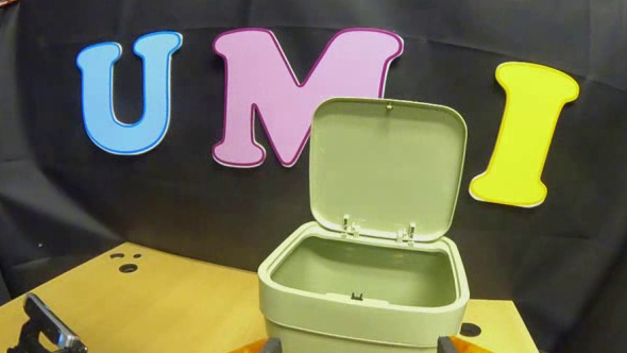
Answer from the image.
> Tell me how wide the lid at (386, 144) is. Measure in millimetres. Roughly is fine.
I'd estimate 192 mm.
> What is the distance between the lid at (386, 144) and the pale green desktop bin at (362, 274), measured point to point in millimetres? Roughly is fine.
Approximately 217 mm.
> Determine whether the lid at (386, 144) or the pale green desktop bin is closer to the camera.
The lid is closer to the camera.
